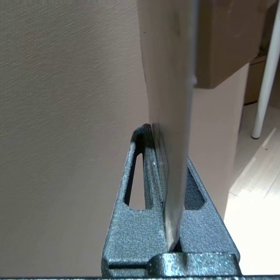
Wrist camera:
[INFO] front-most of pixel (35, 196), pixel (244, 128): pixel (35, 196)
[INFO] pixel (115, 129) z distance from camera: 8 inches
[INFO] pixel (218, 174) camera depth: 16 inches
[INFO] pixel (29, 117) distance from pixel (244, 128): 51 inches
